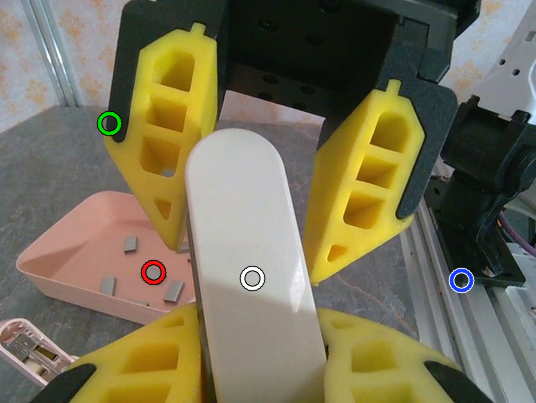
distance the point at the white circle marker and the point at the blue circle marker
0.353m
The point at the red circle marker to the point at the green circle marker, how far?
0.277m
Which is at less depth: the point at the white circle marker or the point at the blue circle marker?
the point at the white circle marker
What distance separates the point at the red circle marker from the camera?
0.341m
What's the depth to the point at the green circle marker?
0.091m
